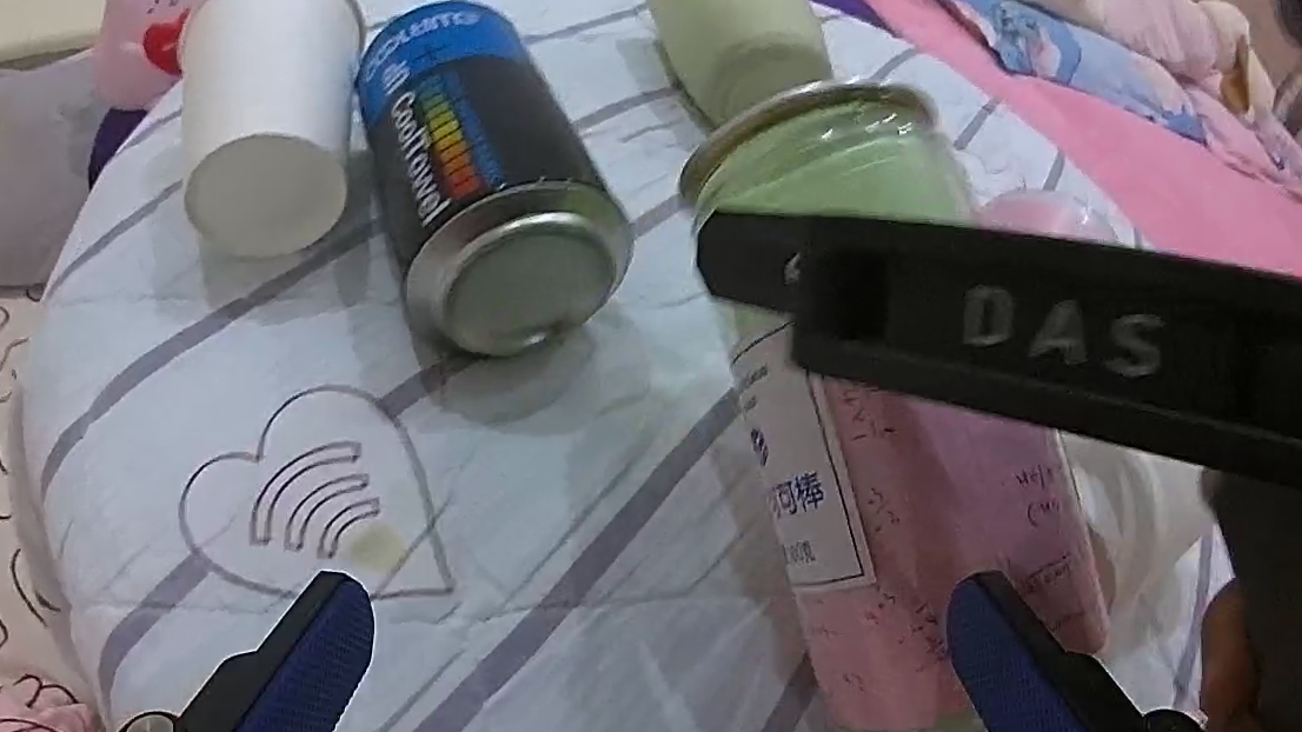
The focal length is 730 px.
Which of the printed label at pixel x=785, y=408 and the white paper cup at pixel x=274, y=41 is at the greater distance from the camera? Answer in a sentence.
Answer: My answer is the white paper cup.
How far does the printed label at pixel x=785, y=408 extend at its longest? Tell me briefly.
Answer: Somewhere around 0.052 meters.
